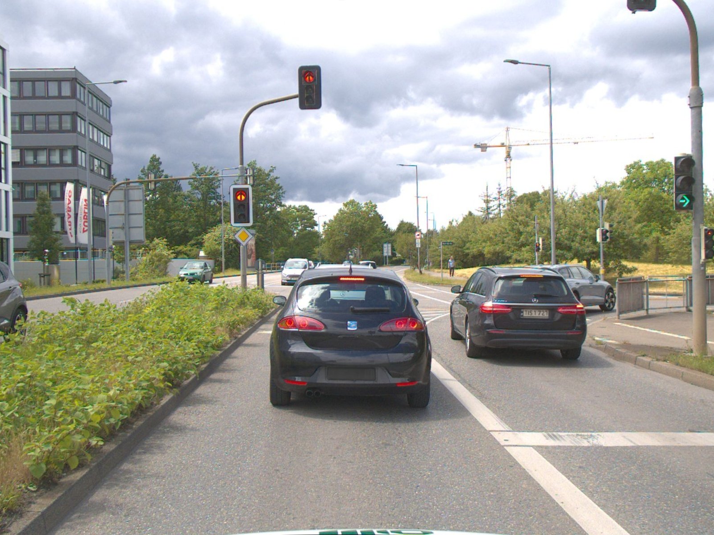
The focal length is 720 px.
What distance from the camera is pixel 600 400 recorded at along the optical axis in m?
8.35

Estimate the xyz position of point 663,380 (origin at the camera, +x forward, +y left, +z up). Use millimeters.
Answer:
(9856, -4144, -1457)

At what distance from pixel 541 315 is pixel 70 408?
24.5 ft

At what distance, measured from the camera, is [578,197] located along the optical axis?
51412 millimetres

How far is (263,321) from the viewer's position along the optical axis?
17.8 metres

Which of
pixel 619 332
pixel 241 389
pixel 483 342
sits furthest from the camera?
pixel 619 332

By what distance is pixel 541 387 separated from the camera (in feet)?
29.7

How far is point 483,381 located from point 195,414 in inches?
160

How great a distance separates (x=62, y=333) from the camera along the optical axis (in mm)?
8959

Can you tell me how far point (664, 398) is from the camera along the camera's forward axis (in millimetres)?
8562

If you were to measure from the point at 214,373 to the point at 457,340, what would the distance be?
6.23m

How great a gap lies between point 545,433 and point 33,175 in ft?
250

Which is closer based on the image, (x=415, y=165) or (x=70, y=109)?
(x=415, y=165)

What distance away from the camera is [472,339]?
12.1 meters

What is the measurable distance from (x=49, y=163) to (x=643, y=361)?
73095 mm

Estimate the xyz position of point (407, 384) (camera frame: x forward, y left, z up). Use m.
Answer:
(7.23, -0.50, -1.11)

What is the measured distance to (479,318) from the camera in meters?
11.4

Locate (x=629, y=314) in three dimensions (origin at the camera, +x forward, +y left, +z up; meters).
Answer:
(20.90, -7.82, -1.27)

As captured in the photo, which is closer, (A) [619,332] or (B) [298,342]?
(B) [298,342]

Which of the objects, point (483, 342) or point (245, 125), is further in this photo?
point (245, 125)

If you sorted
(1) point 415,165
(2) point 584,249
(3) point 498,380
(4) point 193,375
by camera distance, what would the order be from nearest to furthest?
(4) point 193,375 < (3) point 498,380 < (2) point 584,249 < (1) point 415,165

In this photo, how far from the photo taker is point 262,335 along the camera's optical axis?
49.5 feet

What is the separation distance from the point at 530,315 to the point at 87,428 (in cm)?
763
